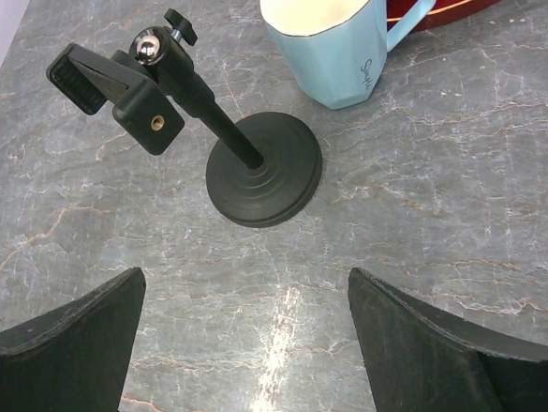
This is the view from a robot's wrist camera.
* **left or right the stand at pixel (265, 161):** right
* **the blue mug at pixel (333, 42) left-right offset (inches):** 2 right
* **the red tray at pixel (440, 18) from gripper fingertips (inches):** 12
